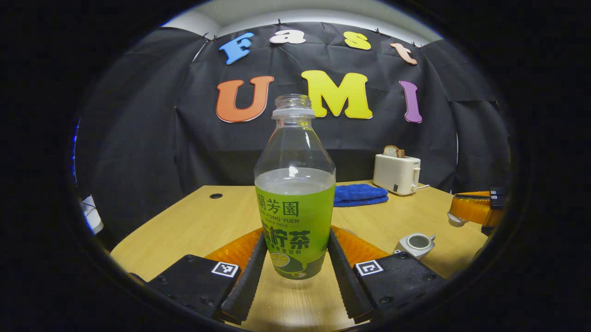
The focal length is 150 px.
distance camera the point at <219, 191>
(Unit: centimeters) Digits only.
59.6
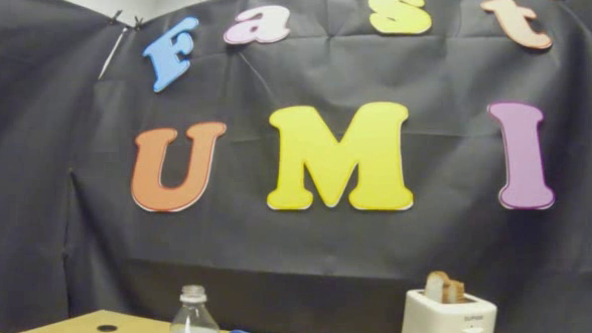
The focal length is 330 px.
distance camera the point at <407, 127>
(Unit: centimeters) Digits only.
76.7
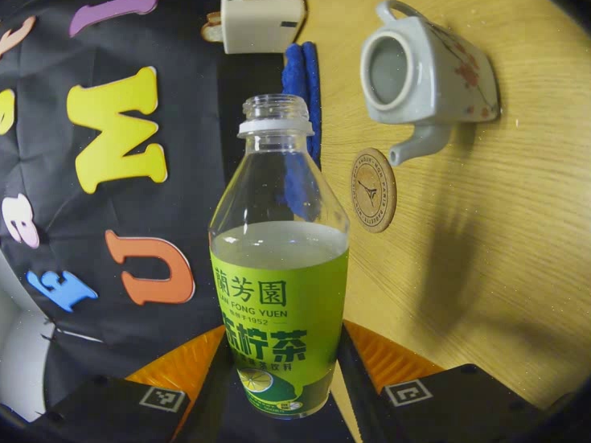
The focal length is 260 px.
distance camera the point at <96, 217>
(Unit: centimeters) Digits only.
65.1
